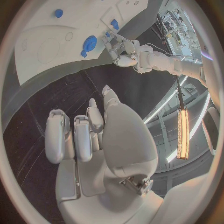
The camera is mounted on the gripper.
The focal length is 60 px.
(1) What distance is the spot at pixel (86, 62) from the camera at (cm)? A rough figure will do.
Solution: Its depth is about 29 cm.
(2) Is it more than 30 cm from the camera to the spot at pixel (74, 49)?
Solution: no
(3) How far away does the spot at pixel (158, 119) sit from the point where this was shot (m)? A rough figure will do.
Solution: 2.40 m, roughly.
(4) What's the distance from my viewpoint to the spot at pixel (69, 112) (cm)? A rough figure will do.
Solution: 67 cm.
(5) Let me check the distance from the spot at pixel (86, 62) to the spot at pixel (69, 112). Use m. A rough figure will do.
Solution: Around 0.56 m, point to point.
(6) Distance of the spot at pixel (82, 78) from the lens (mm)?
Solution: About 717 mm.
